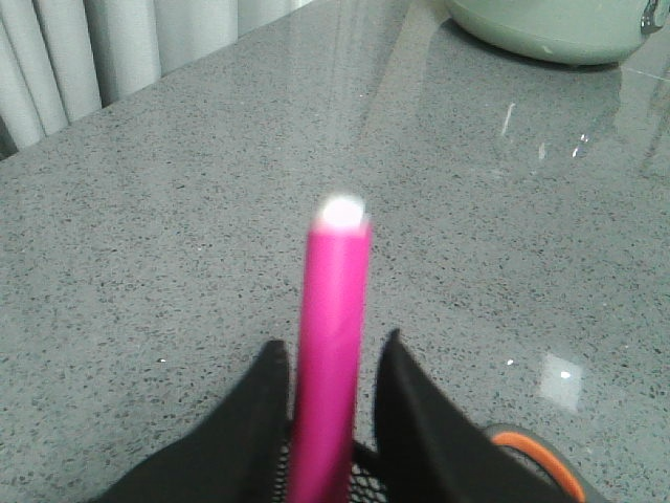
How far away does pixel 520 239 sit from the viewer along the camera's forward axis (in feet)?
1.140

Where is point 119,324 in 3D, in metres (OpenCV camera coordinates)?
(-0.109, 0.047, 0.262)

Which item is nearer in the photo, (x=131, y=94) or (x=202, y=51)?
(x=131, y=94)

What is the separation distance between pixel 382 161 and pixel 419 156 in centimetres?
3.3

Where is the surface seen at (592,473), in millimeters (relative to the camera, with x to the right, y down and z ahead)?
(114, 108, 232)

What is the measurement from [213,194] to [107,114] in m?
0.126

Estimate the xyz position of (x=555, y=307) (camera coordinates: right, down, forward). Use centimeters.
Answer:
(12.9, 4.5, 30.5)

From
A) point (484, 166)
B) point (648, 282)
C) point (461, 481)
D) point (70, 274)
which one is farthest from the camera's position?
point (484, 166)

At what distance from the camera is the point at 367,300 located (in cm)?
29.2

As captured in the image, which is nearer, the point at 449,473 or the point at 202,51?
the point at 449,473

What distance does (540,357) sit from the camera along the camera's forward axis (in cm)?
27.6

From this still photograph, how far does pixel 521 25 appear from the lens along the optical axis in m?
0.547

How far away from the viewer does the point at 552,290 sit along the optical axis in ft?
1.033

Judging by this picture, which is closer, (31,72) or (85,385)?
(85,385)

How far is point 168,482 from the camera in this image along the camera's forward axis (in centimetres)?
6.3

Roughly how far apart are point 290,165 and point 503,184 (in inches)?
6.37

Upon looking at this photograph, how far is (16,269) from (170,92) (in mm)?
211

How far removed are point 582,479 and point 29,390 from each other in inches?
9.64

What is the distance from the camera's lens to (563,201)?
0.387 m

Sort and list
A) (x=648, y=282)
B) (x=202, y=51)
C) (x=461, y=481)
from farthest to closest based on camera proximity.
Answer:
(x=202, y=51) > (x=648, y=282) > (x=461, y=481)

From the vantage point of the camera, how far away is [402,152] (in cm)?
41.3

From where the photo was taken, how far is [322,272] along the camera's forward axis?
4.10 inches

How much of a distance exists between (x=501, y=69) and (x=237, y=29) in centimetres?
28.5
